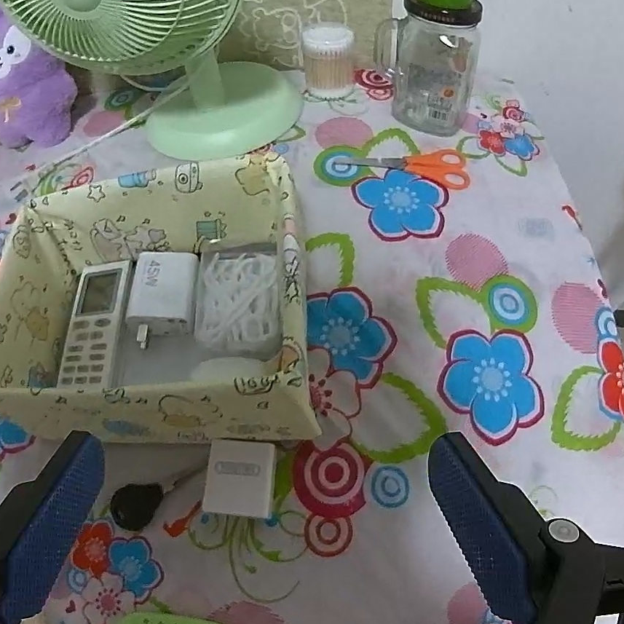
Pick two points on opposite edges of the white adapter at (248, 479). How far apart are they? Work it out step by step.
Real size ~ 4.0 cm
Endpoints: (206, 475), (273, 482)
Apparent size = sqrt((273 - 206)**2 + (482 - 475)**2) = 67 px
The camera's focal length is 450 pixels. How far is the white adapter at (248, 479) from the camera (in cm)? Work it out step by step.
Depth = focal length * real size / apparent size = 450 * 4.0 / 67 = 26.9 cm
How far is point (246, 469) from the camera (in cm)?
25.3
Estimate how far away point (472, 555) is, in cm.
8.1
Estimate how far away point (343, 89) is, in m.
0.449
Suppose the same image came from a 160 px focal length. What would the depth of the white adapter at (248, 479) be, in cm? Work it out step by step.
Depth = focal length * real size / apparent size = 160 * 4.0 / 67 = 9.6 cm
